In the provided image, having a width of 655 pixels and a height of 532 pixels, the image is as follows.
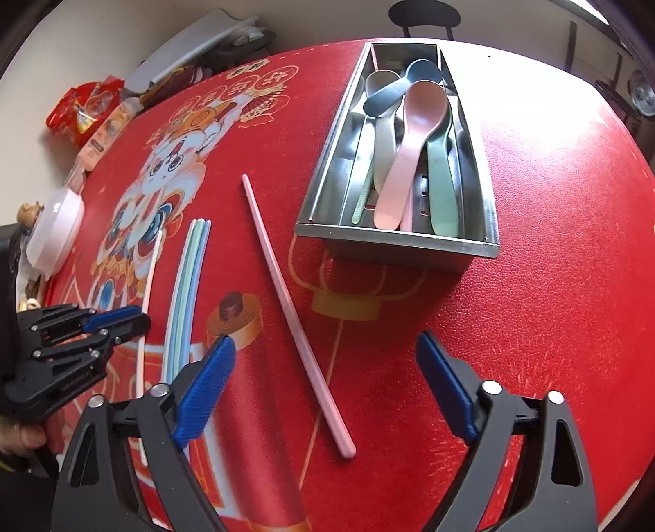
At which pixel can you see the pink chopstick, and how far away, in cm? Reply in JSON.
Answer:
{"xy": [286, 295], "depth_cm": 14.9}

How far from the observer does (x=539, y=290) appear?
0.360ft

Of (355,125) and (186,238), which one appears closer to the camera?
(355,125)

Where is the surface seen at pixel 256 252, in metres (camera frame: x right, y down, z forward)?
(-0.047, -0.014, 0.173)

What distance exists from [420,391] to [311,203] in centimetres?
11.2

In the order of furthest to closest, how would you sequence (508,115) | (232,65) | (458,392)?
(232,65)
(508,115)
(458,392)

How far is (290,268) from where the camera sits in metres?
0.161

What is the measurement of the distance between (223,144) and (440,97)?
0.231m

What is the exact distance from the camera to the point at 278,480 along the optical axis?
0.361 ft

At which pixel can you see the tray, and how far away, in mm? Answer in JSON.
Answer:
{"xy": [392, 240], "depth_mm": 105}

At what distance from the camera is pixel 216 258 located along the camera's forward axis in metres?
0.183

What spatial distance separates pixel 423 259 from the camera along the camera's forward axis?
12.4 centimetres

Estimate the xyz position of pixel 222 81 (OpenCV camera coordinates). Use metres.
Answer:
(-0.201, -0.382, 0.371)

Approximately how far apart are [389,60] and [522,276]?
281 mm

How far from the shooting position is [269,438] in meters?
0.122

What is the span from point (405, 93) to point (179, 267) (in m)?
0.236

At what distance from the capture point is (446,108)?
15.3 centimetres

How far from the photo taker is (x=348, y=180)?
169mm

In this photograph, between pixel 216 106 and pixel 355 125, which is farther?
pixel 216 106
